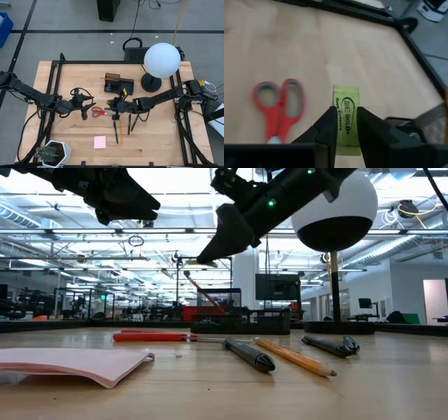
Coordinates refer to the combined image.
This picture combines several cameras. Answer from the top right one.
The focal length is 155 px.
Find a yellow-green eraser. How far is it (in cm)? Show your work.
Position in the image: (346, 107)
Edge pixels: (346, 86), (347, 155)
Size in the image = sqrt((347 - 346)**2 + (155 - 86)**2) = 69 px
Actual size ~ 4.8 cm
Depth = focal length * actual size / size in the image = 155 * 4.8 / 69 = 10.8 cm
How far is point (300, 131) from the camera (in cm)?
21.6
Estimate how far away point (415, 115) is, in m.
0.319
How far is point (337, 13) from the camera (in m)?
0.449
